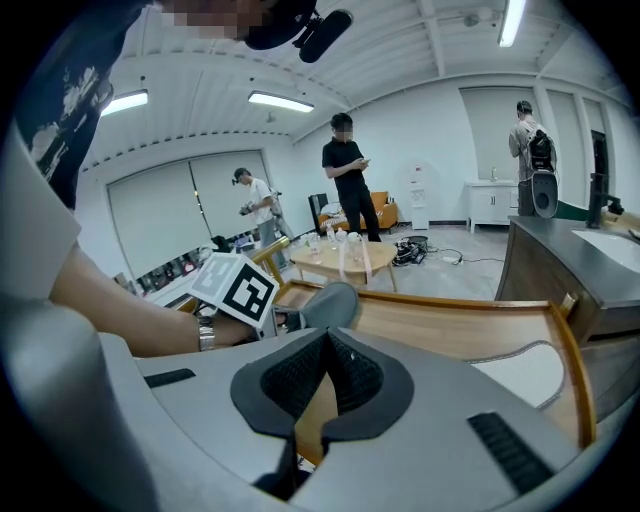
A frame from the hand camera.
* **the grey slipper seen at (x=325, y=305) depth estimate:** 0.9 feet
* **the spot at (x=448, y=171) behind the spot at (x=395, y=304) (depth):** 5.6 feet
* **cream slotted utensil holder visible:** No
* **the spot at (x=267, y=145) camera range:** 10.0 feet
